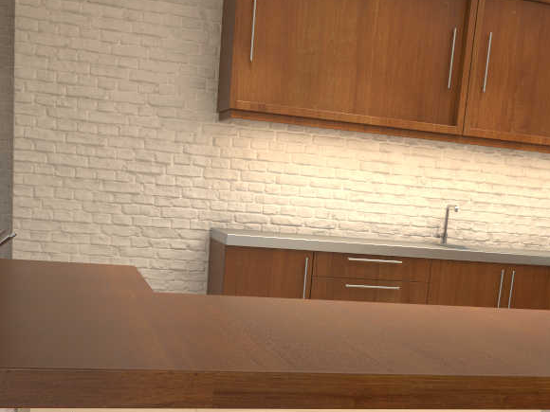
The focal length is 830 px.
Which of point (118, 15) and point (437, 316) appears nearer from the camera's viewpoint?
point (437, 316)

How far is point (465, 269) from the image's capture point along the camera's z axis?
587 centimetres

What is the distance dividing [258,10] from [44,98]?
4.95 ft

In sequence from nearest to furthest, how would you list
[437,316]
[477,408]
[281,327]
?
[477,408] < [281,327] < [437,316]

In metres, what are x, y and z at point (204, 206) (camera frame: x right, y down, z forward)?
(-0.50, 0.01, 6.00)

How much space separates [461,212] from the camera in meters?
6.49

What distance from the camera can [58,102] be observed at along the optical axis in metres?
5.74

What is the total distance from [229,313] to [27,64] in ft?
13.1

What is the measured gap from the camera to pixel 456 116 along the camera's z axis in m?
5.97

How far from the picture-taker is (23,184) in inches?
224

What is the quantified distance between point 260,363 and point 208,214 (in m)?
4.44

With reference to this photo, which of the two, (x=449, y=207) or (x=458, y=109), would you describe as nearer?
(x=458, y=109)

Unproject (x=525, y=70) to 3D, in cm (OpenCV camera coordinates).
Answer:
(179, -95, 609)

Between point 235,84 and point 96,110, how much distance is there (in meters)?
0.98

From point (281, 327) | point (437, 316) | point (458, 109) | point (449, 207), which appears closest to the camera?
point (281, 327)

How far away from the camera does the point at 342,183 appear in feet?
20.5

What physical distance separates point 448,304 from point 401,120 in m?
1.32

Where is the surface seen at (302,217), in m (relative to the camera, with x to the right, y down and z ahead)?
(0.20, 0.09, 6.18)

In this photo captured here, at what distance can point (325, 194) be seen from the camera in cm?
622

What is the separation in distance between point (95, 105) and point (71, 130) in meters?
0.23

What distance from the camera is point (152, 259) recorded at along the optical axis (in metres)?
5.92

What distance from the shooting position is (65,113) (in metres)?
5.75

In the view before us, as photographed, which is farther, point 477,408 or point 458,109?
point 458,109
